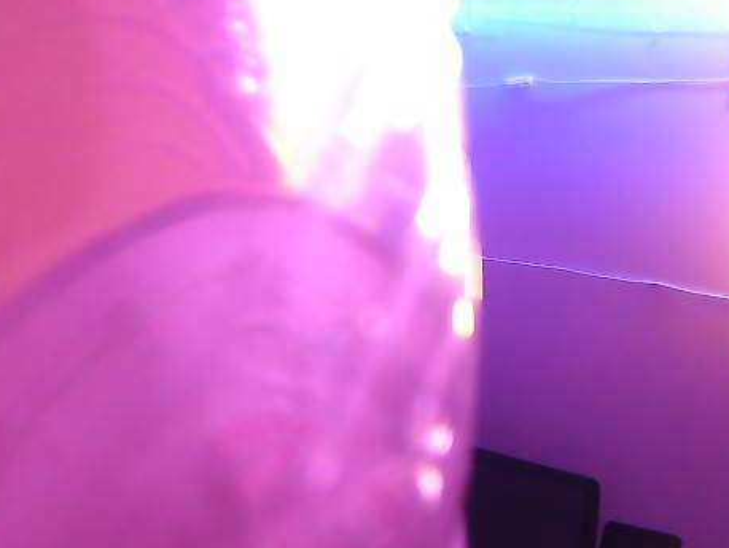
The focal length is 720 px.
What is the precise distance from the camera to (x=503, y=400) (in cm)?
177.6

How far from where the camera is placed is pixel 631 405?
1.68 meters

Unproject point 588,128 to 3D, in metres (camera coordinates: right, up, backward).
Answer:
(0.495, 0.324, -1.636)

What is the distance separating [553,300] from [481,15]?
678 mm

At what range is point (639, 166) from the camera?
5.296 ft

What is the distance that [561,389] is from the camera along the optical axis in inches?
68.11

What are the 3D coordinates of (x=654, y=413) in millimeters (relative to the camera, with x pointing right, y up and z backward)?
(643, -308, -1667)

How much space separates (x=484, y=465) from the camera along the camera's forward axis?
1.58 metres

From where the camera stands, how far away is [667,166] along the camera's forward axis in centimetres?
159.5

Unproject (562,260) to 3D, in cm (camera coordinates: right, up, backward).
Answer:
(45.3, 3.2, -169.2)

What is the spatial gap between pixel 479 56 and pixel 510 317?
61.6cm

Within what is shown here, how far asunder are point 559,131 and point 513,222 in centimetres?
22.8

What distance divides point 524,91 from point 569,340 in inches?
22.80

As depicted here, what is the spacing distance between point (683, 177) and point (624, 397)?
1.647 ft

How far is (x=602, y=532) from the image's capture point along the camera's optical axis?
5.243 ft

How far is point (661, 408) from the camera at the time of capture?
1.66m

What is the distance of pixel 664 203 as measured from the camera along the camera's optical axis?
1.61 meters

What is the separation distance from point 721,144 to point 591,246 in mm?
331
